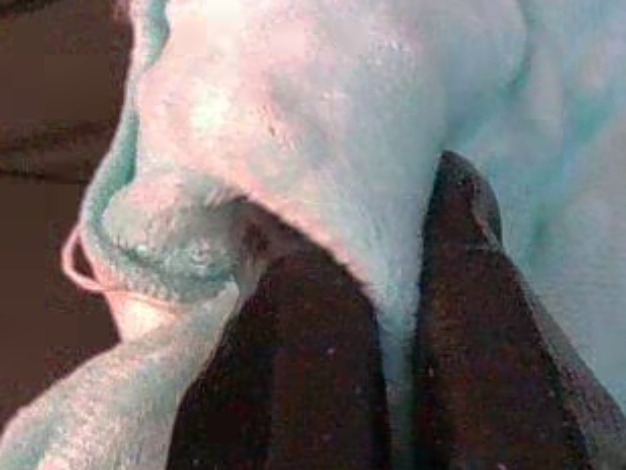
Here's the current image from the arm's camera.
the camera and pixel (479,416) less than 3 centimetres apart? no
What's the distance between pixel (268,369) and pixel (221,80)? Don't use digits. four centimetres
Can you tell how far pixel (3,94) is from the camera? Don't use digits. sixty centimetres
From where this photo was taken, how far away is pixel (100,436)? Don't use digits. eight centimetres
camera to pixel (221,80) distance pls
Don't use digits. nine centimetres
